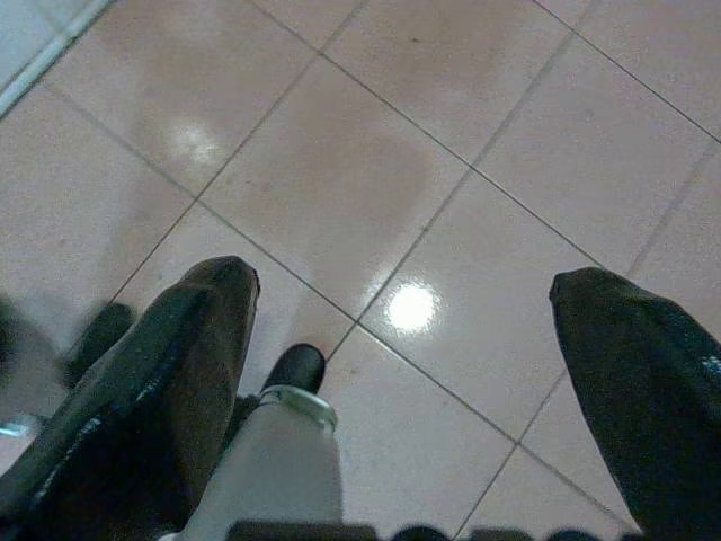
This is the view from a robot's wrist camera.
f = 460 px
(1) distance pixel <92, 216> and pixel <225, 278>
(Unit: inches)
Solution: around 26.6in
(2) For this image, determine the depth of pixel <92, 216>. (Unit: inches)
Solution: around 25.8in
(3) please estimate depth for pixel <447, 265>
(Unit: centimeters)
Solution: around 66.8cm
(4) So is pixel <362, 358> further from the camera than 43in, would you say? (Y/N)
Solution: N
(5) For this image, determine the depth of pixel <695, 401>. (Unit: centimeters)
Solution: around 6.1cm
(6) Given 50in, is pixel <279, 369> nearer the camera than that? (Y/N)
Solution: Y
